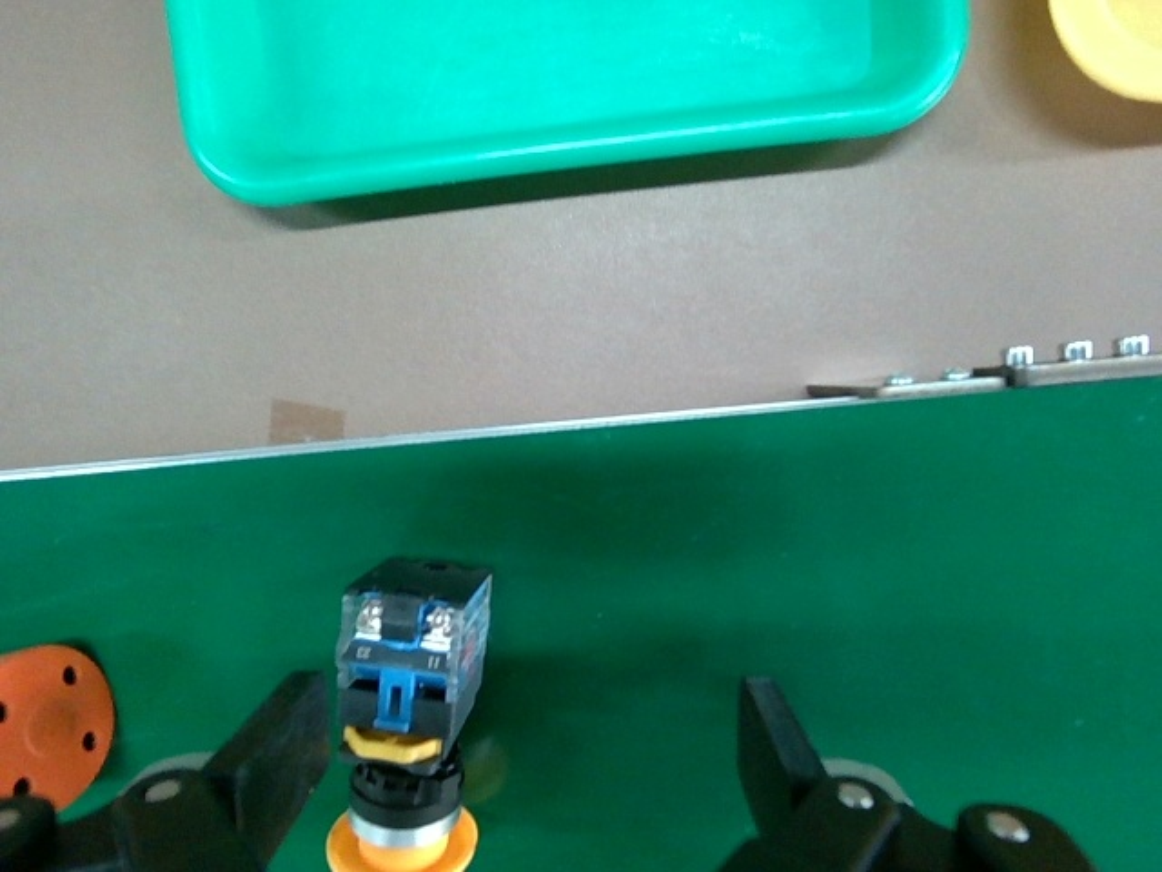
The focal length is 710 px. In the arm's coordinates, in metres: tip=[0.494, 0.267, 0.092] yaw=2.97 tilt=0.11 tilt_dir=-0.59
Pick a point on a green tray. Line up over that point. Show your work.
Green tray: pixel (336, 99)
Going straight down, the gripper lands at: (556, 649)
Offset right in the image ≈ -0.084 m
Offset up in the image ≈ 0.176 m
Image right, in the arm's axes = (cos(yaw), sin(yaw)) = (cos(2.97), sin(2.97)) = (-0.985, 0.171)
Image up, in the arm's axes = (-sin(yaw), cos(yaw)) = (-0.171, -0.985)
Move = offset right × image right + offset up × image up = -0.084 × (-0.985, 0.171) + 0.176 × (-0.171, -0.985) = (0.053, -0.188) m
Target = tip + move = (0.494, 0.267) + (0.053, -0.188) = (0.547, 0.079) m
Distance to move = √(0.053² + (-0.188)²) = 0.195 m
Lined up already (within 0.02 m)? 0.195 ≥ 0.02, so no
